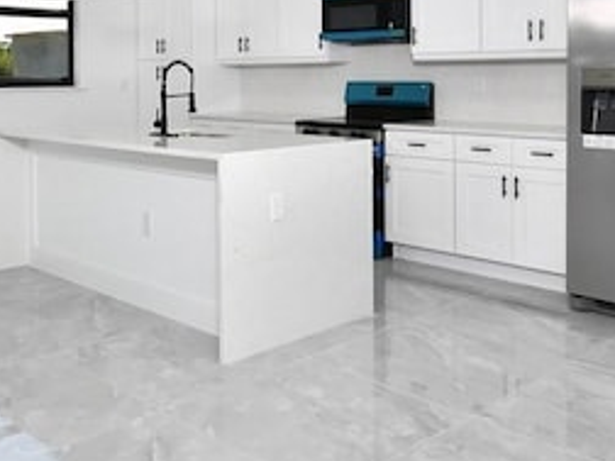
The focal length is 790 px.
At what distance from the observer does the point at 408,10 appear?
5383mm

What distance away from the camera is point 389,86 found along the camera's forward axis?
572 centimetres

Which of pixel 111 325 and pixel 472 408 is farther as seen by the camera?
pixel 111 325

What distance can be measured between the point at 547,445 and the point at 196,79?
15.3 feet

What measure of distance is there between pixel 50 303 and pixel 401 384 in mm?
1929

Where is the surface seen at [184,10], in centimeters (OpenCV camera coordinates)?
(-108, -195, 674)

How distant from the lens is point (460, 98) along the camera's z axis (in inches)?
220

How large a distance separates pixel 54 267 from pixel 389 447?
2.68 metres

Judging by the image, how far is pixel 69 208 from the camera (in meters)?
4.56

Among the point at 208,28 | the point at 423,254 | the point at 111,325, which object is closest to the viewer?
the point at 111,325

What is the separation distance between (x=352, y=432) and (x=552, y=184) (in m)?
2.33

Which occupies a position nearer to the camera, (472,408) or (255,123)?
(472,408)

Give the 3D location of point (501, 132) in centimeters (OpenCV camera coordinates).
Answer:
(109, -58, 481)

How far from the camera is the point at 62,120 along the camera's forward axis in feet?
21.0

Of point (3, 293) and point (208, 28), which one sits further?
point (208, 28)

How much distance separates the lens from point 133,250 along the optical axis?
13.7 ft

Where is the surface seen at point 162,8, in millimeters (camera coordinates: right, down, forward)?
(-1279, -1971, 6719)

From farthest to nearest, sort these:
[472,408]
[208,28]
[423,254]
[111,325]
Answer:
[208,28]
[423,254]
[111,325]
[472,408]

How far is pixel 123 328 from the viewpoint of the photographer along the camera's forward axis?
384 cm

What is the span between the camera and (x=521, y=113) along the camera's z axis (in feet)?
17.5

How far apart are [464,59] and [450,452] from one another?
3114 mm

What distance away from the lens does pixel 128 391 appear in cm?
309

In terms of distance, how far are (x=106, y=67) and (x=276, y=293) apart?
376cm
